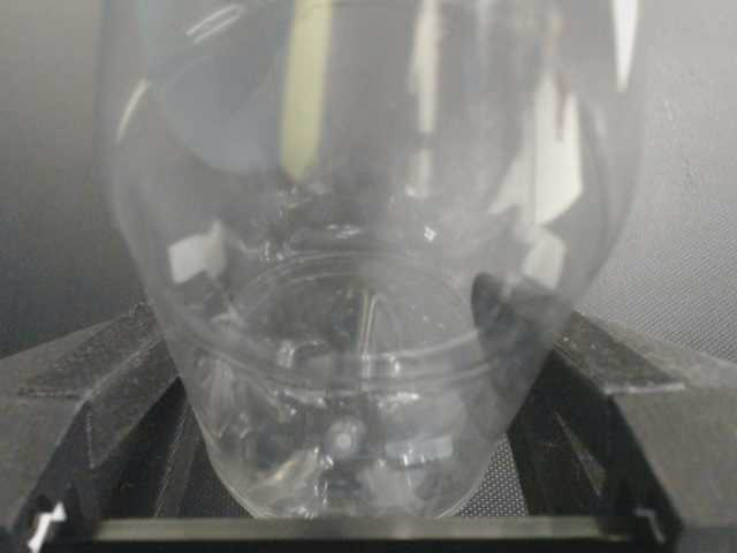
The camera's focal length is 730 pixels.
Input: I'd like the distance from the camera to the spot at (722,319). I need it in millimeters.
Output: Looks like 246 mm.
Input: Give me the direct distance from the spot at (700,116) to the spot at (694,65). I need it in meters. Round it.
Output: Approximately 0.03 m.
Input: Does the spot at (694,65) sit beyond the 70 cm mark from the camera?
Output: no
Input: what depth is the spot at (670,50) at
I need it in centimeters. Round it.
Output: About 31 cm from the camera.
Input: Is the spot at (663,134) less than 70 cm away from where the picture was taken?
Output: yes
